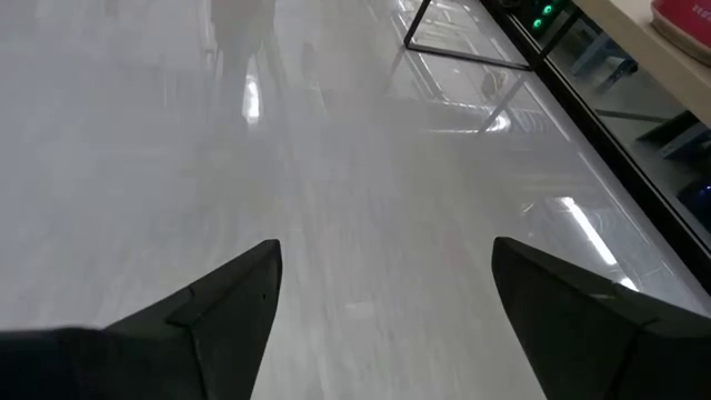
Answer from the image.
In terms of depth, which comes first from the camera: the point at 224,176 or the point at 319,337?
the point at 319,337
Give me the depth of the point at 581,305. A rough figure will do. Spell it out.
seventy-one millimetres
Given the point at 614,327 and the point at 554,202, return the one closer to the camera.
the point at 614,327
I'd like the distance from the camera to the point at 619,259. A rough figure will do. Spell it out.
three hundred seven millimetres
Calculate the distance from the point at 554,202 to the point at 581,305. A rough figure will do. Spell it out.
two hundred eighty-seven millimetres
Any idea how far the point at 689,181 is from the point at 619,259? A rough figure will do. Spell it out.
three thousand one hundred thirty-one millimetres
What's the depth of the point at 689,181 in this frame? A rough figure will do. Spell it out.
two thousand five hundred seventy-five millimetres
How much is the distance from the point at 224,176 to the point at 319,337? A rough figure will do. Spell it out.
one hundred fourteen millimetres
